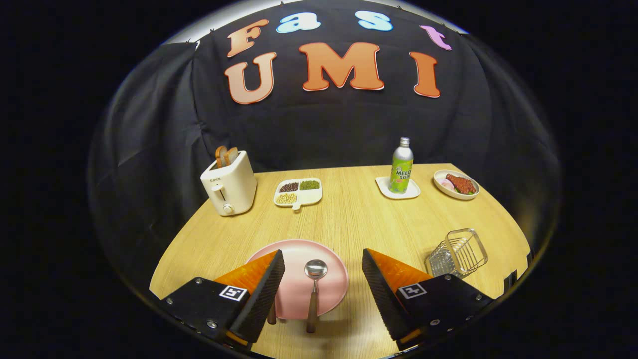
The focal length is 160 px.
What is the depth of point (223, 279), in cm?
7.7
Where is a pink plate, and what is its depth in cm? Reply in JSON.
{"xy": [335, 293], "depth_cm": 22.4}
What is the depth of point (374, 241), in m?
0.340
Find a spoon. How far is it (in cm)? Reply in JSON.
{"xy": [314, 291], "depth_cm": 22.9}
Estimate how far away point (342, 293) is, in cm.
21.7
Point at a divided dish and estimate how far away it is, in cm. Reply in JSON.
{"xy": [297, 192], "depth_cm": 53.0}
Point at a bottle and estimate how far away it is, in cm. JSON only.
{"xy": [401, 165], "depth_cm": 42.4}
